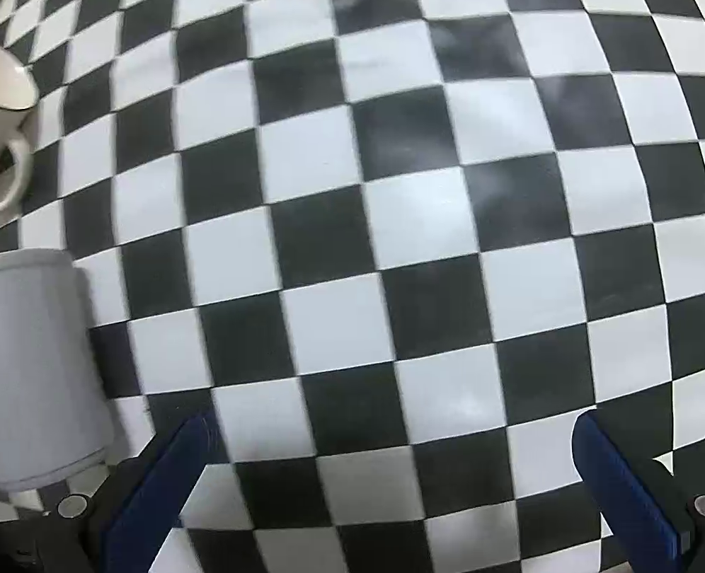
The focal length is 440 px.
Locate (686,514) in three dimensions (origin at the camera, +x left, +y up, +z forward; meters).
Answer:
(-0.060, -0.042, 0.055)

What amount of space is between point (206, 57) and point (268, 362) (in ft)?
0.561

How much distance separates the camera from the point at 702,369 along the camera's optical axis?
7.01 inches

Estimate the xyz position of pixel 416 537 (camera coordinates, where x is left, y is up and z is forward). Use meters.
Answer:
(-0.031, -0.132, 0.202)

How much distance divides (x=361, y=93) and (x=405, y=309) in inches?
4.24

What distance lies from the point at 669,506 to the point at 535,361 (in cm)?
13.7

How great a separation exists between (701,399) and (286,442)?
0.744 ft

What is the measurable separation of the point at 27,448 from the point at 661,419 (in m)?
0.320

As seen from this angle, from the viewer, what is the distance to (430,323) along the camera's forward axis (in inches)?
7.82

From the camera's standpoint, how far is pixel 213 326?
21.4 cm

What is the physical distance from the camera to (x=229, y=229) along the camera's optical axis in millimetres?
212

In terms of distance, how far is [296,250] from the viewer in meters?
0.207

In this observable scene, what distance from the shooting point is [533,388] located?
193 millimetres

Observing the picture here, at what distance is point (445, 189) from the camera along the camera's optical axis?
0.197 m

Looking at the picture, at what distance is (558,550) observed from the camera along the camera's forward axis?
0.625 ft

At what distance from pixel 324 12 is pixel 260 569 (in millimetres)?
315

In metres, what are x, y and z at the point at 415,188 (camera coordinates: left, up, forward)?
(-0.029, 0.046, 0.199)

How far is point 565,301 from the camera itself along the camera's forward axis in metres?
0.190
